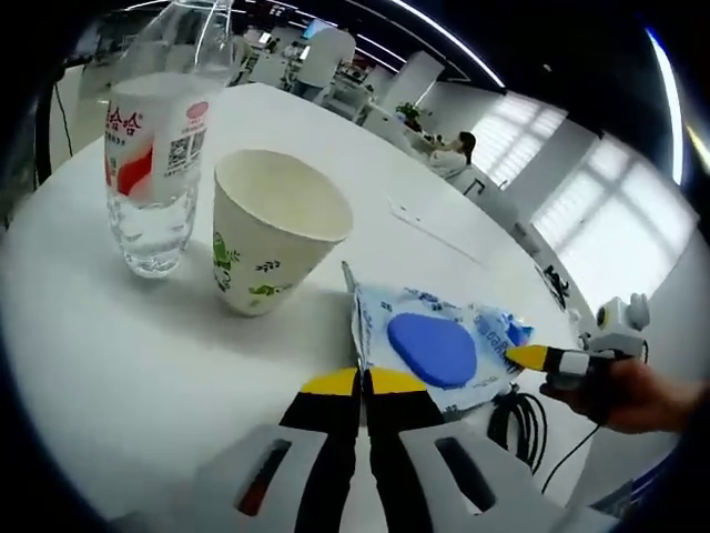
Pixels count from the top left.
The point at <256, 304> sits 124 mm from the camera.
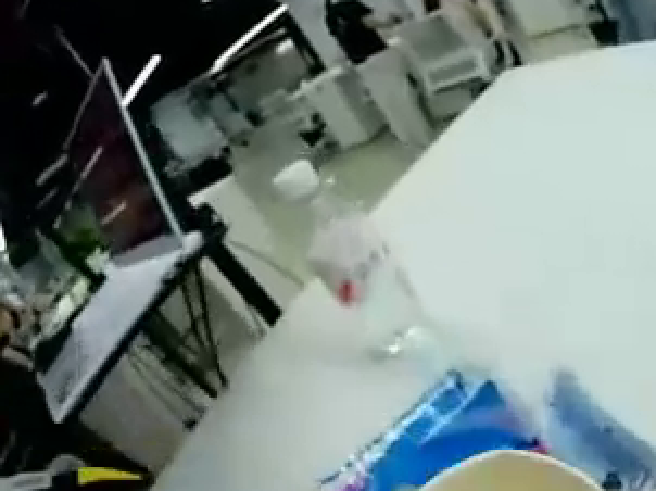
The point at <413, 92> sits 3288 mm from the camera.
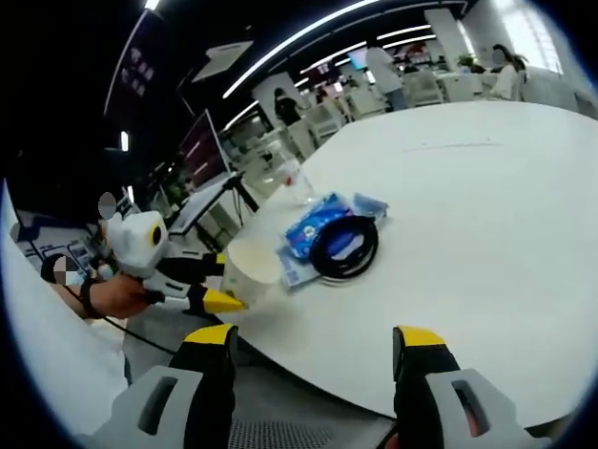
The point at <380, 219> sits 310 mm from the camera.
